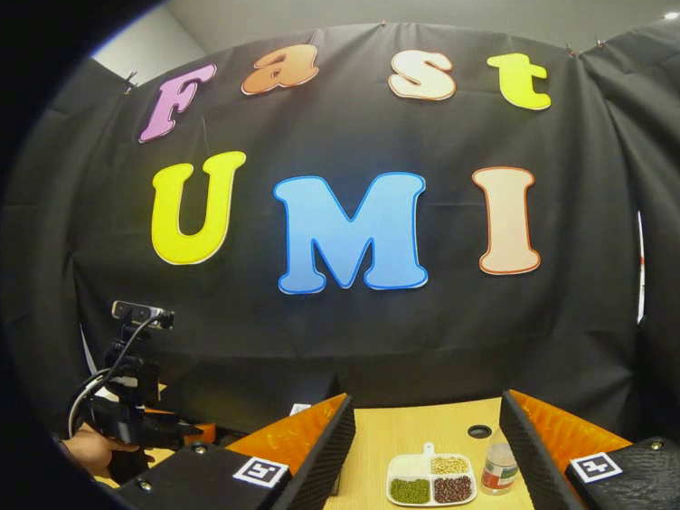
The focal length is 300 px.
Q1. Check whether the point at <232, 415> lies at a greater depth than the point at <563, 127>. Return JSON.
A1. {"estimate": false}

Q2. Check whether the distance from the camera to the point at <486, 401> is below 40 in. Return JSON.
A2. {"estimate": true}

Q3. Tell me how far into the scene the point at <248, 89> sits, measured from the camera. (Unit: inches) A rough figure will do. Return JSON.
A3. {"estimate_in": 27}

